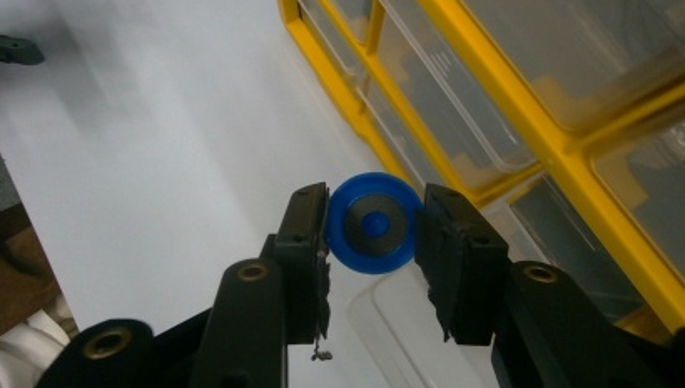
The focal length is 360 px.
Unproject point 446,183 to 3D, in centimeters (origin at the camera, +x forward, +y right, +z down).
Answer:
(23.9, 6.9, -0.7)

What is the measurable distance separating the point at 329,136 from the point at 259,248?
12.9 cm

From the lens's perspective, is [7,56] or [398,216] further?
[7,56]

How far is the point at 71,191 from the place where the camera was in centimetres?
35.0

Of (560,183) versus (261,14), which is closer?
(560,183)

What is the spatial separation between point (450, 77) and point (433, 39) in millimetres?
19

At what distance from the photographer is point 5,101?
36.8 cm

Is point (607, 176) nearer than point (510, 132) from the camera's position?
Yes

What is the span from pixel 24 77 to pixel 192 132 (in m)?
0.193

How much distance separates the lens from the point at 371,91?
265 millimetres

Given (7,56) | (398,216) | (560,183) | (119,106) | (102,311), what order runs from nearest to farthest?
(398,216) → (560,183) → (7,56) → (102,311) → (119,106)

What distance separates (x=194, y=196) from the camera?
0.350m

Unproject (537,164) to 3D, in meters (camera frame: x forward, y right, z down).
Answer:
(0.152, 0.081, -0.012)

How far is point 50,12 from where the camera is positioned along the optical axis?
1.280ft

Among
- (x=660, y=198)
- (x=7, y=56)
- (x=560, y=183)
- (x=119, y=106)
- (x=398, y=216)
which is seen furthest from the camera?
(x=119, y=106)

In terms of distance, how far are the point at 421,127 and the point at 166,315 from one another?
277 millimetres

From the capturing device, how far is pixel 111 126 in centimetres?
36.4

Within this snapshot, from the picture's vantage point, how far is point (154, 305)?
0.330m

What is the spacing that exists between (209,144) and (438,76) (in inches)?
10.34

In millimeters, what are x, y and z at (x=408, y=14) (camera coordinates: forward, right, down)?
(168, 31, -83)

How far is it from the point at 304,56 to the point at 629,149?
306 millimetres

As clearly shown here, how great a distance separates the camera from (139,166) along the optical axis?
1.168 feet

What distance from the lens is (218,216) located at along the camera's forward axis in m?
0.347
